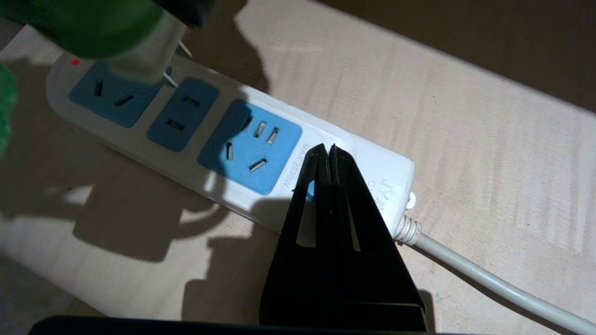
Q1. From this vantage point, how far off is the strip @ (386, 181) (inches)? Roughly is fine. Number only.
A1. 5

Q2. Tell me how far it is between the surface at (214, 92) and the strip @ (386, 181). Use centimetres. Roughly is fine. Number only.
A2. 9

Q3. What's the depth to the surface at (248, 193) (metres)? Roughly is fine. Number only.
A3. 0.13

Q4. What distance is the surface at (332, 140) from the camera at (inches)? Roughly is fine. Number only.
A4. 5

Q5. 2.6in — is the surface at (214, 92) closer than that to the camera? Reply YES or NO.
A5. NO

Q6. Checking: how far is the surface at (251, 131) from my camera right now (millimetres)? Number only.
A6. 134

